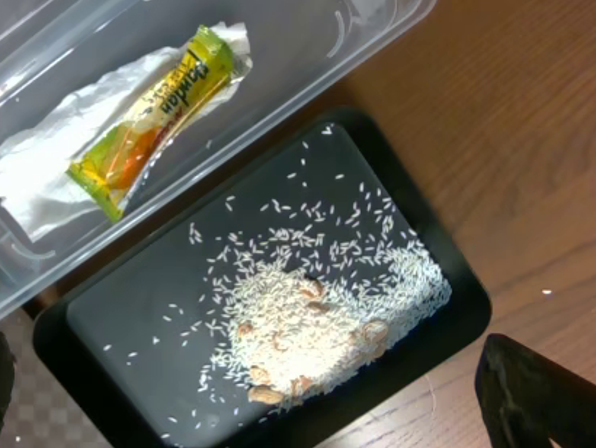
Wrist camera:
### I need the approach-axis distance from the fingertips to the black tray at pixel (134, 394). Use mm.
About 194 millimetres.

### From the jaws, how far left or right is the black tray, in mm?
Left: 81 millimetres.

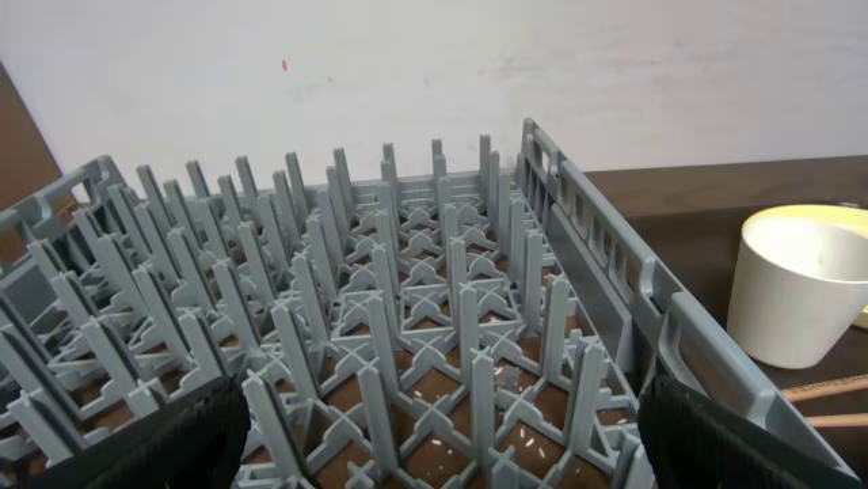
### I need the approach-axis distance from the fingertips to the white cup. Use mm.
About 155 millimetres.

### From the jaws, how far left or right is the white cup, in mm?
Right: 219 millimetres.

